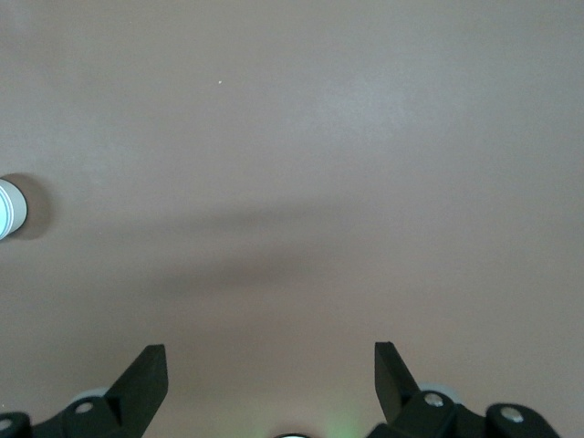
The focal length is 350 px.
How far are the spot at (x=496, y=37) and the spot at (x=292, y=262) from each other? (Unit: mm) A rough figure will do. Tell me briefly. approx 486 mm
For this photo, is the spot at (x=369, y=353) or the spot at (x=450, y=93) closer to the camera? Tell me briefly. The spot at (x=450, y=93).
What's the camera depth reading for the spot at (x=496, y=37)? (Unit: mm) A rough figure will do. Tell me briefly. 542 mm.
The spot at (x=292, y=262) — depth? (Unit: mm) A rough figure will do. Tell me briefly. 630 mm, roughly.
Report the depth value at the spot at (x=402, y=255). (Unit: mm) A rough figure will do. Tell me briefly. The spot at (x=402, y=255) sits about 614 mm away.
